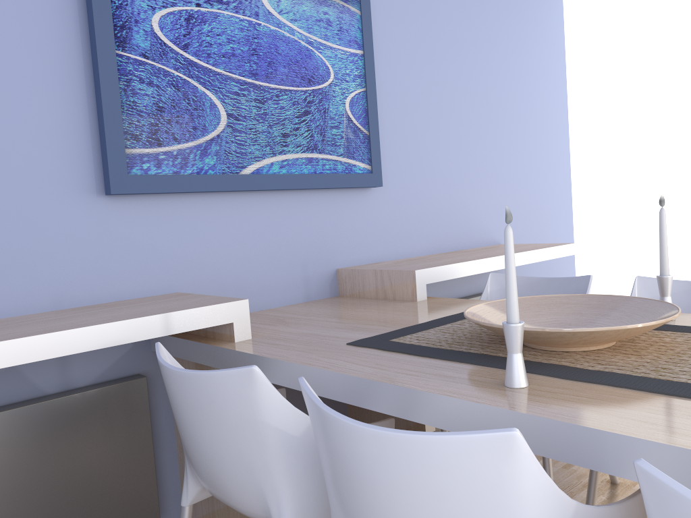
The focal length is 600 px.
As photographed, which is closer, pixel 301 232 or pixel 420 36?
pixel 301 232

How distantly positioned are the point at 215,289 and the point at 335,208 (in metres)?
0.68

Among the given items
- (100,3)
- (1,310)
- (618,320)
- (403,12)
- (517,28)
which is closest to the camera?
(618,320)

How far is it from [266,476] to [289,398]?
129 cm

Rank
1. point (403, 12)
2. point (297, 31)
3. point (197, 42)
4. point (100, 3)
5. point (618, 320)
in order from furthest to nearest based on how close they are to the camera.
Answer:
point (403, 12)
point (297, 31)
point (197, 42)
point (100, 3)
point (618, 320)

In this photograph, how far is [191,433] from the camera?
1.31 m

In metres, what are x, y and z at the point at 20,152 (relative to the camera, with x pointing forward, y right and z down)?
(1.81, -0.98, -0.32)

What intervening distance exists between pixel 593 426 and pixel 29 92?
1.79 m

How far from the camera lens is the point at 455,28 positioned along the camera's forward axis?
3.23m

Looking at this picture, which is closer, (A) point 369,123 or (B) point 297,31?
(B) point 297,31

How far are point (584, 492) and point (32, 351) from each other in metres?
1.90

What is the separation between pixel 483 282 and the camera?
3.41 metres

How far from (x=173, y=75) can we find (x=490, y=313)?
1336 mm

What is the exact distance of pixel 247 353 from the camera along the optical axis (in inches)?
63.8

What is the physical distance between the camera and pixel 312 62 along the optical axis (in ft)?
8.13

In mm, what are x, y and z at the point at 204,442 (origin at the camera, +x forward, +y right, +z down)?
(1280, -302, 392)

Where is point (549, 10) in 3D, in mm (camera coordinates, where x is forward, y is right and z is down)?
(3891, 1327, -1617)

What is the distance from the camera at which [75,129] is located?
1.92m

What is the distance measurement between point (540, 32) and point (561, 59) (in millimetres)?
298

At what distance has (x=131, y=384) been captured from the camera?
1.96 m

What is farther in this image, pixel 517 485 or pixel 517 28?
pixel 517 28

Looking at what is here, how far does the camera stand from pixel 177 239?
215cm

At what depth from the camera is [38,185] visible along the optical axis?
184 centimetres
